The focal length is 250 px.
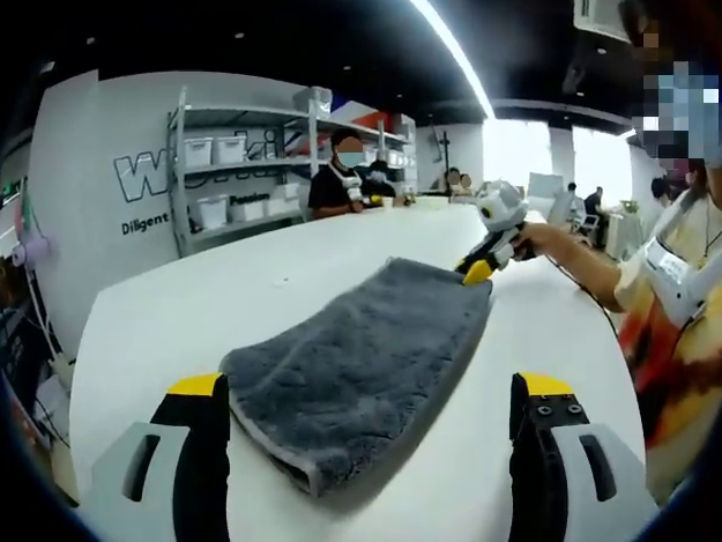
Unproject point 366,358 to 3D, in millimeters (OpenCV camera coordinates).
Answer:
(5, 80, 213)

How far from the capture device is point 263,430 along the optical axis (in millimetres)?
132

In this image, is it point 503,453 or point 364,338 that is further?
point 364,338

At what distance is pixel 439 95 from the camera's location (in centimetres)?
390.5

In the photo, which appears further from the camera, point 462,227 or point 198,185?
point 198,185

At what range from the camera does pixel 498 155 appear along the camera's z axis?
487.0 centimetres

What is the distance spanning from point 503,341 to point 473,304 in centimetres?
6.4

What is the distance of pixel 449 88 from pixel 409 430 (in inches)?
206.90

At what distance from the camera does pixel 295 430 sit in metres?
0.14

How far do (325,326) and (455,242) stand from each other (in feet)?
1.85

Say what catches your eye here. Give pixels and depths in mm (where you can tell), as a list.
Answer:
- lettered wall (103, 178)
- white table (202, 301): 404 mm
- grey towel (358, 368): 200 mm

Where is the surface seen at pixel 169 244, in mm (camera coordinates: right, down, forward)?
(-1947, -265, 1912)

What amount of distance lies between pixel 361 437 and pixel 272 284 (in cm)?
38.7

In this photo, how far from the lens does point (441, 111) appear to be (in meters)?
4.96

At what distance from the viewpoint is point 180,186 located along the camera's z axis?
1437 mm

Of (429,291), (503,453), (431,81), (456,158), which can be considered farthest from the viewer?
(456,158)

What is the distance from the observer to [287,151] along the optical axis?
2911 mm

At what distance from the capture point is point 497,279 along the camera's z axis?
42.2 cm
